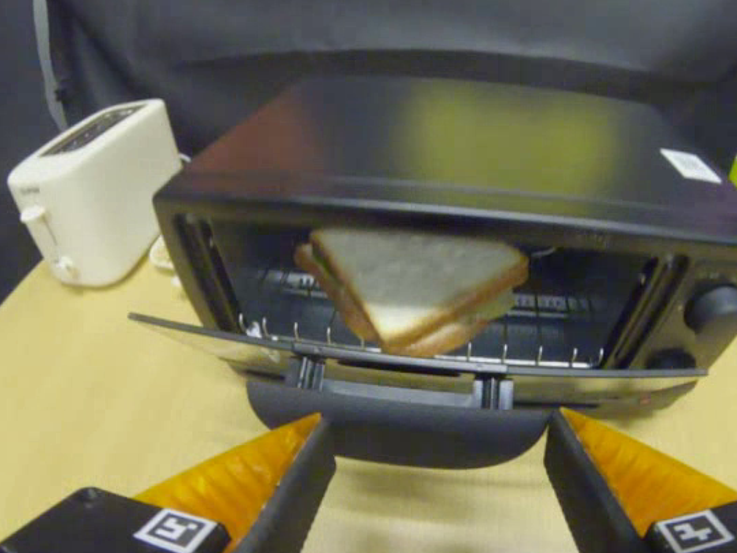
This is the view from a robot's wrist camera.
Relative to the camera, the spot at pixel (148, 179) sits at a depth of 42.6 cm.
The segment joining the black toaster oven @ (460, 164) and the spot at pixel (359, 418) has a length of 14.0 cm.
Ranking the white pop-up toaster @ (98, 190) and the black toaster oven @ (460, 164) by depth, the farther comes out as the white pop-up toaster.
Measured from the camera, the farther of the spot at pixel (485, 156) and the spot at pixel (359, 418) is the spot at pixel (485, 156).
The camera is separated from the spot at pixel (277, 187) by 19.2 cm.
The spot at pixel (730, 81) appears at a camera distance of 42.0 cm.
The spot at pixel (365, 494) sits 23.4 cm from the camera.
The direct distance between the white pop-up toaster @ (98, 190) and the spot at pixel (277, 187) works out to 28.5 cm.
